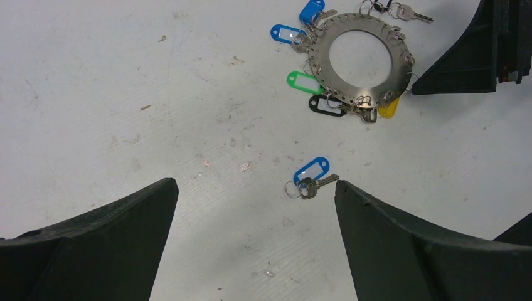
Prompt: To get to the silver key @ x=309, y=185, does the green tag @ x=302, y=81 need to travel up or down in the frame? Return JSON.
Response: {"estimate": "down"}

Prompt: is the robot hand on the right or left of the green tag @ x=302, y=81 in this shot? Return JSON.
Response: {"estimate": "left"}

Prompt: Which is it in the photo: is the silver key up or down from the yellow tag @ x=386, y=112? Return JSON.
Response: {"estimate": "down"}

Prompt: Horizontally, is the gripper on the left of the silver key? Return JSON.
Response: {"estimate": true}

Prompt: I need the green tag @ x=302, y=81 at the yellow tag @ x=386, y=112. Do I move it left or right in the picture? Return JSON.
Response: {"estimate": "right"}

